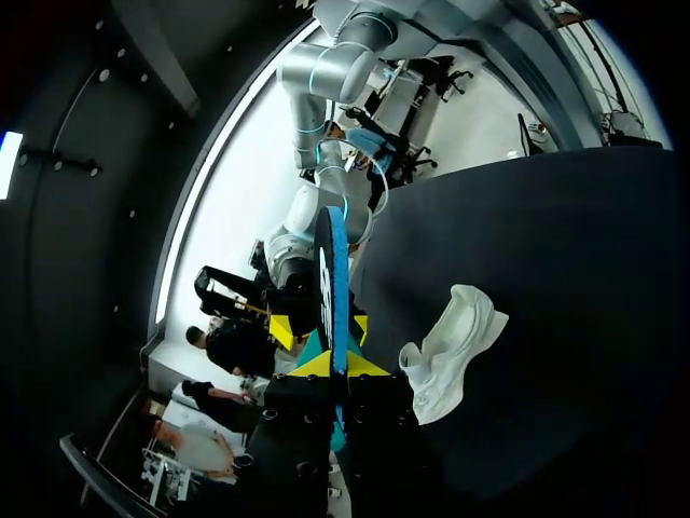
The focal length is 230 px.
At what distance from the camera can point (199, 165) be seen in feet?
7.654

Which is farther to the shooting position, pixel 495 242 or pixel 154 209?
pixel 154 209

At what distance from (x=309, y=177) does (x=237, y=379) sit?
3325 millimetres

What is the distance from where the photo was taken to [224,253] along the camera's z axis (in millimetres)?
2949

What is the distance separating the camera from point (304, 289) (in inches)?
12.64

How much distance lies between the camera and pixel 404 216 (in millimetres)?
826

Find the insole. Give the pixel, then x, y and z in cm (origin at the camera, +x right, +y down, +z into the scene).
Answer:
(332, 283), at (-0.4, 0.8, 9.4)

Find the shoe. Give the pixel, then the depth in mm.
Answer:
(453,350), 301 mm

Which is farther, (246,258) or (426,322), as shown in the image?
(246,258)

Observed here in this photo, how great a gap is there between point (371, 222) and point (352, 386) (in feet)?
1.468

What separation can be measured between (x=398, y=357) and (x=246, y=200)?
301.0 cm

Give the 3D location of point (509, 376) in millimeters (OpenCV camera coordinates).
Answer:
(270, 180, 259)

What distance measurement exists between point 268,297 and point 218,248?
3.131m

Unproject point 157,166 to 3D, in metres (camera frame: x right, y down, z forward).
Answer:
(-2.503, -1.327, 2.129)

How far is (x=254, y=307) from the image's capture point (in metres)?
2.401

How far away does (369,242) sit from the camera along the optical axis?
105.3 cm

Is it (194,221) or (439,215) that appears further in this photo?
(194,221)

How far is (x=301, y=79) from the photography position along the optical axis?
13.28 inches

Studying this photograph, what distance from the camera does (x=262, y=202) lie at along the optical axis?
296.1 cm
